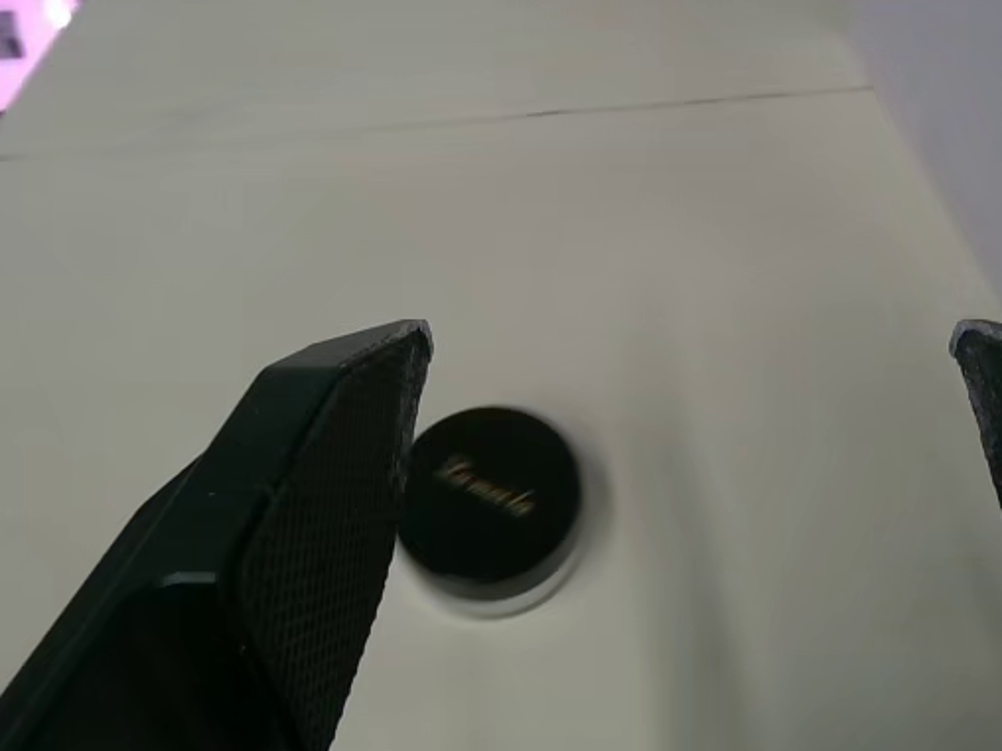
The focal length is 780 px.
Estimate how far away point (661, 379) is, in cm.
26.7
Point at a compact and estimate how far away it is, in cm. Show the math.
Location: (492, 513)
Endpoints: (476, 614), (507, 409)
Apparent span = sqrt((507 - 476)^2 + (614 - 409)^2) = 207 px
Actual span ≈ 5.7 cm
Depth = focal length * actual span / apparent span = 780 * 5.7 / 207 = 21.5 cm
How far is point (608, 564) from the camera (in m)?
0.223
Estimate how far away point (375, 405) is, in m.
0.082
